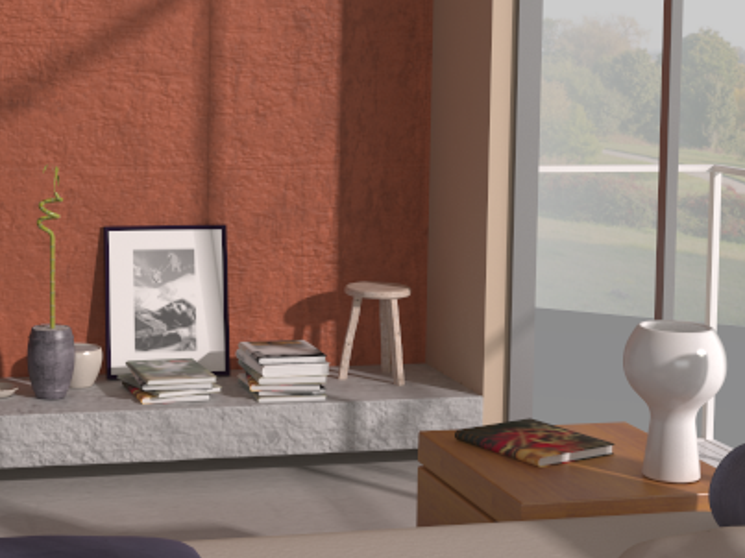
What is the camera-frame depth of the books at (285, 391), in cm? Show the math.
Edge pixels: (248, 392), (325, 393)
True size across the line of sight ~ 27.3 cm
Apparent size = sqrt((325 - 248)**2 + (393 - 392)**2) = 77 px
Focal length ~ 1640 px
Depth = focal length * true size / apparent size = 1640 * 27.3 / 77 = 581.5 cm
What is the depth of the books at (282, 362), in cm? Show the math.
Edge pixels: (237, 358), (328, 370)
True size across the line of sight ~ 32.7 cm
Apparent size = sqrt((328 - 237)**2 + (370 - 358)**2) = 92 px
Depth = focal length * true size / apparent size = 1640 * 32.7 / 92 = 582.9 cm
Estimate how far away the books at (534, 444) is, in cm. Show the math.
Edge pixels: (456, 432), (612, 451)
True size across the line of sight ~ 37.7 cm
Apparent size = sqrt((612 - 456)**2 + (451 - 432)**2) = 157 px
Depth = focal length * true size / apparent size = 1640 * 37.7 / 157 = 393.8 cm
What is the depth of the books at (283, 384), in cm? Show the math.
Edge pixels: (244, 384), (325, 390)
True size across the line of sight ~ 28.7 cm
Apparent size = sqrt((325 - 244)**2 + (390 - 384)**2) = 81 px
Depth = focal length * true size / apparent size = 1640 * 28.7 / 81 = 581.1 cm
